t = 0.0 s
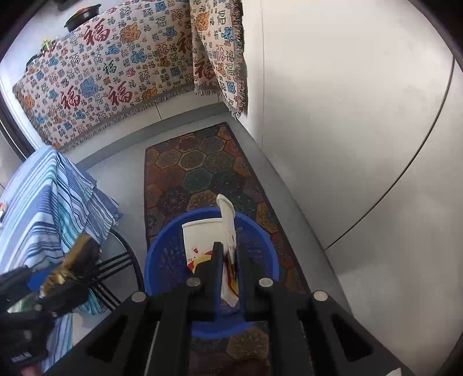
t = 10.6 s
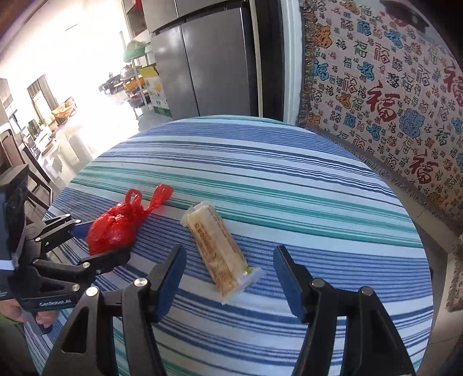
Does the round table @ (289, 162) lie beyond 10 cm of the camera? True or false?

True

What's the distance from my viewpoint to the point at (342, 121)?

Approx. 50.5 cm

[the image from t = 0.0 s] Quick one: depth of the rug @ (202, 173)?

Approx. 72.7 cm

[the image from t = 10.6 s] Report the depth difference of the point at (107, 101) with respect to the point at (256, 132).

Approx. 194.2 cm

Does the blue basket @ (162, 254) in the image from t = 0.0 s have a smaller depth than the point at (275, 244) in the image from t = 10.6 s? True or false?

False

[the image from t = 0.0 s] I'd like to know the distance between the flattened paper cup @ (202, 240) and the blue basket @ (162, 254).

Approx. 25.5 cm

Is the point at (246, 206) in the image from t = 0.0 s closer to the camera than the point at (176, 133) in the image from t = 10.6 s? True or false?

False

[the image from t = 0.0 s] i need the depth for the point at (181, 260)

Approx. 41.0 cm

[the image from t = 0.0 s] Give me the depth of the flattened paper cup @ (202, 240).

Approx. 14.1 cm

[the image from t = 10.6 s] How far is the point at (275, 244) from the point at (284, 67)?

Approx. 61.7 cm

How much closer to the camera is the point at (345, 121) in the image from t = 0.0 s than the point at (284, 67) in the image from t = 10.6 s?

25.4 cm

